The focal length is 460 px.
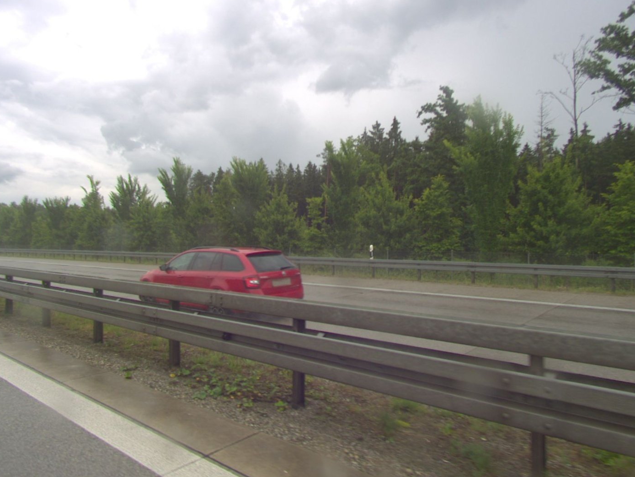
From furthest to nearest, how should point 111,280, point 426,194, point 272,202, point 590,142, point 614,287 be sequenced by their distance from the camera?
1. point 590,142
2. point 272,202
3. point 426,194
4. point 111,280
5. point 614,287

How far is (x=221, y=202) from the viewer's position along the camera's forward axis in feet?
98.5

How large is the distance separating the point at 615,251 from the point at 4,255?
5102 centimetres

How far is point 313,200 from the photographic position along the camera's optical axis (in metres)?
25.4

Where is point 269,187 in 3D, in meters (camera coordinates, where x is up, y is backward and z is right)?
(3.13, -28.88, -3.04)

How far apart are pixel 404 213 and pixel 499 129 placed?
5.65 meters

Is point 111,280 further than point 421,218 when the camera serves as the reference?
No

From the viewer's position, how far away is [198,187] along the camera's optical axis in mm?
32596

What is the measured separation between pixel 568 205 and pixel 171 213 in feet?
81.3

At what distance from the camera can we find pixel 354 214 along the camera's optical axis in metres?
23.5

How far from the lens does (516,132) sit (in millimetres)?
17941

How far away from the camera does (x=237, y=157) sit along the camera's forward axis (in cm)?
2682

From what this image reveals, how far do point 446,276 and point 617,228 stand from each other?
2401 cm

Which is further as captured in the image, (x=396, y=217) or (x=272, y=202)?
(x=272, y=202)

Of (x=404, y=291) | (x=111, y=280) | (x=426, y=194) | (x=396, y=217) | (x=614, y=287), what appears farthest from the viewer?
(x=396, y=217)

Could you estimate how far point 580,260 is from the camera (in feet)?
54.3

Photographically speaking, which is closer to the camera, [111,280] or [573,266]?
[573,266]

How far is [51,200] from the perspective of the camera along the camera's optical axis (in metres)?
45.2

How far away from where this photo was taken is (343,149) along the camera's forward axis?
23.5 meters

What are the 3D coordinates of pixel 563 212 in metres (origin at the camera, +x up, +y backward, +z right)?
(0.92, -16.67, 8.86)

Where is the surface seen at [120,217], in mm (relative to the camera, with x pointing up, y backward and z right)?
(1704, -37228, -16362)

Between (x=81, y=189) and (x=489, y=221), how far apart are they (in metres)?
36.8

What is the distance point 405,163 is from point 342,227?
26641 mm
